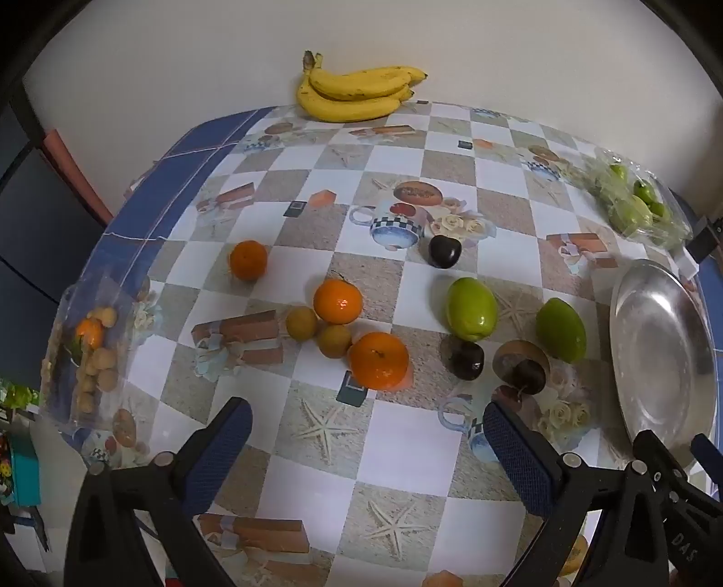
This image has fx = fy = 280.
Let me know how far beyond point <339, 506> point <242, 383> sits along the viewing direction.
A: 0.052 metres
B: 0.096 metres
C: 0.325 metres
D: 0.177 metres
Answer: A
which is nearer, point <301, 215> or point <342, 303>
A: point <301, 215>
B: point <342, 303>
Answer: B
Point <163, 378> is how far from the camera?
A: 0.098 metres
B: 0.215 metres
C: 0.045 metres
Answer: B
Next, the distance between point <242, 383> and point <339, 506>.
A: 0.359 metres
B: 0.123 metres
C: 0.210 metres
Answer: B
